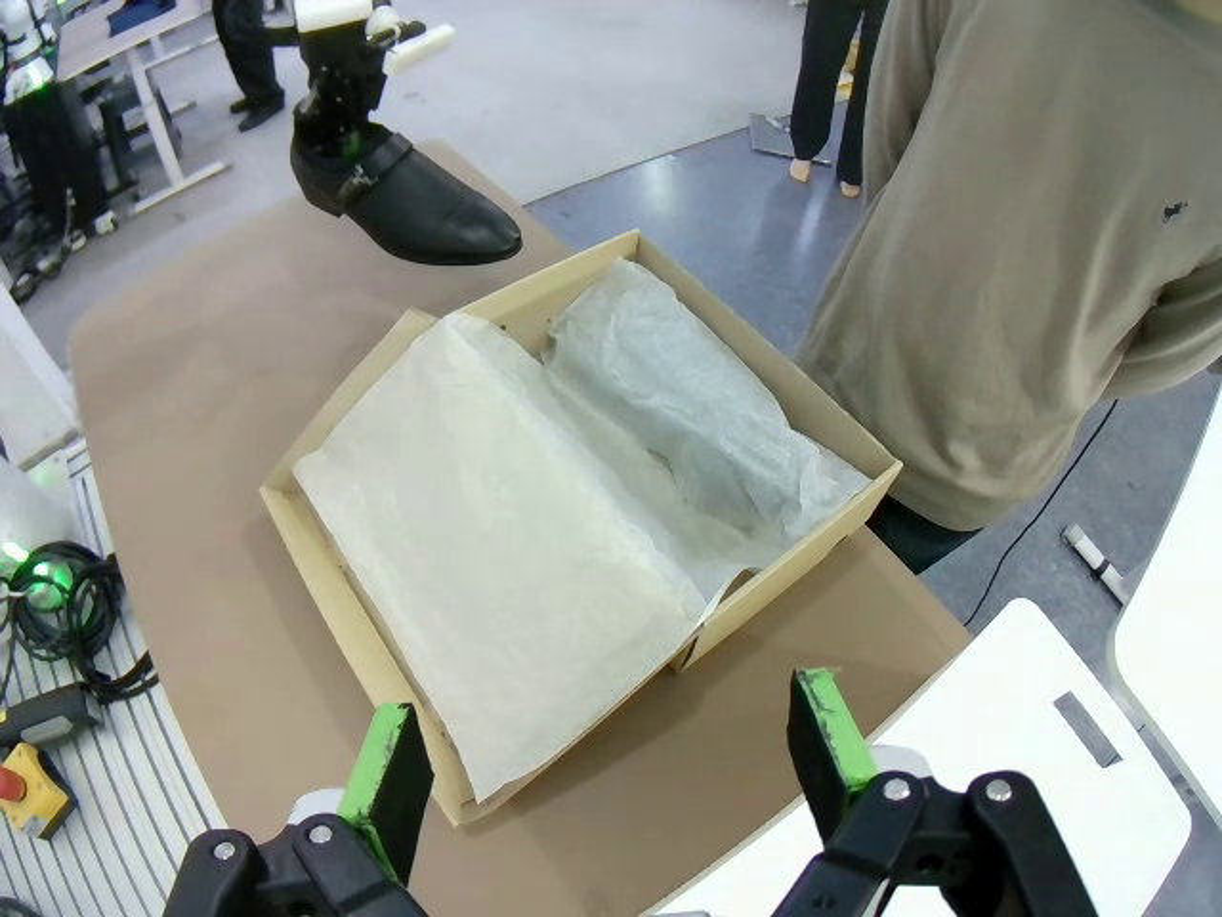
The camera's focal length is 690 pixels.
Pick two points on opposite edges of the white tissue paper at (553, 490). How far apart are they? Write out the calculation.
Real size ≈ 36.2 cm
Edges: (394, 638), (715, 341)
Size in pixels = √((715 - 394)² + (638 - 341)²) = 437 px
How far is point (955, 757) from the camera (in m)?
0.372
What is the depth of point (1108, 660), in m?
0.539
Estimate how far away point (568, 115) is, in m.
2.642
